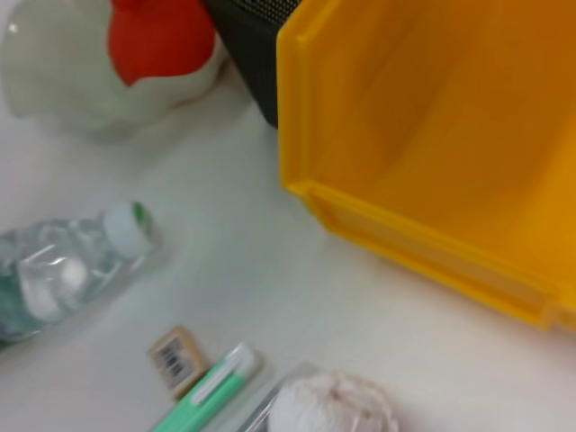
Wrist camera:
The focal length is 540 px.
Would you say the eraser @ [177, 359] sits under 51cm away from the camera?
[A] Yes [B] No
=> A
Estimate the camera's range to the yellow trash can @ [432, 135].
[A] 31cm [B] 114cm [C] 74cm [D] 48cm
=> A
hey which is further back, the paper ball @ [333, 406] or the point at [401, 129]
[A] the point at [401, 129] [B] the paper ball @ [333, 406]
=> A
